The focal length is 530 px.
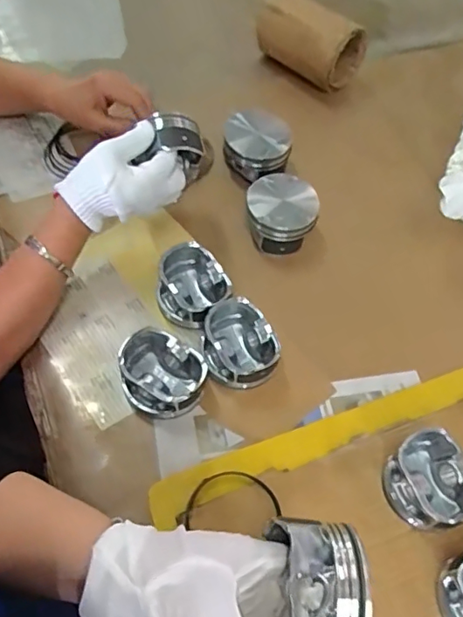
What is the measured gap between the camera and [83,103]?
684 millimetres

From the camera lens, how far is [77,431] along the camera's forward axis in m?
0.516

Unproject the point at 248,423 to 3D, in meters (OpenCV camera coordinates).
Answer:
(0.017, 0.127, 0.546)

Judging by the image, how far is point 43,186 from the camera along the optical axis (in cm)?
67.7

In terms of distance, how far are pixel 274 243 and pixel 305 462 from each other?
25.9 cm

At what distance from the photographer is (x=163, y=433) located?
1.727ft

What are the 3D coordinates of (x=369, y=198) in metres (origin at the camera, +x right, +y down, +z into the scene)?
(0.185, -0.138, 0.745)

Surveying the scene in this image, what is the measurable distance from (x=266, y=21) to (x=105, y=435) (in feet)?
2.089

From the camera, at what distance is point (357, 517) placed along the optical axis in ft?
1.584

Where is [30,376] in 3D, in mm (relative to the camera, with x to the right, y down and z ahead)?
(-208, 76, 539)

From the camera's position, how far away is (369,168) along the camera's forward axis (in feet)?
2.505

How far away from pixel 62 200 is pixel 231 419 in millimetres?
276

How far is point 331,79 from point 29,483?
705 mm

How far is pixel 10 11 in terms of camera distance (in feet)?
2.821

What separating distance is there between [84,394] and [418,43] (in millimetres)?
786

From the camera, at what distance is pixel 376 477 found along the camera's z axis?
1.660ft

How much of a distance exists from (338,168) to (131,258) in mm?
312

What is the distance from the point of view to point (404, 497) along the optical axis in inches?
18.79
